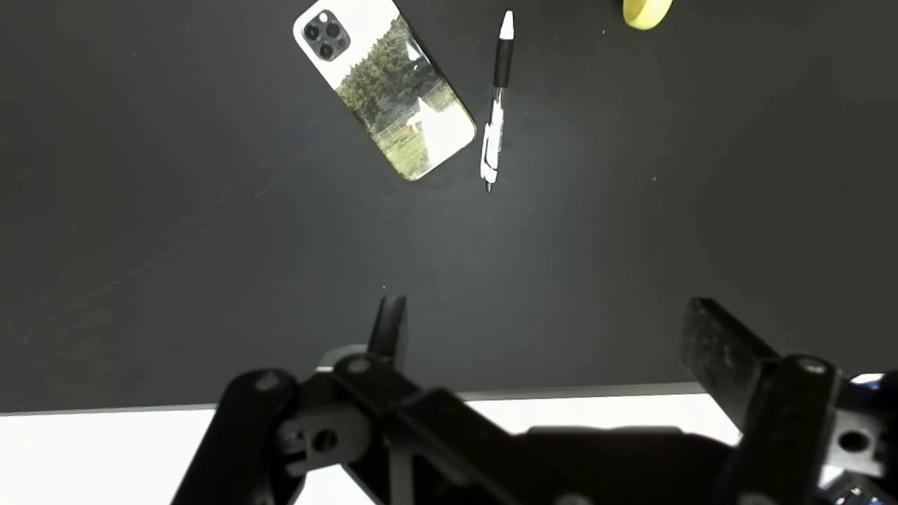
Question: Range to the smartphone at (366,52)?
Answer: 38.6 cm

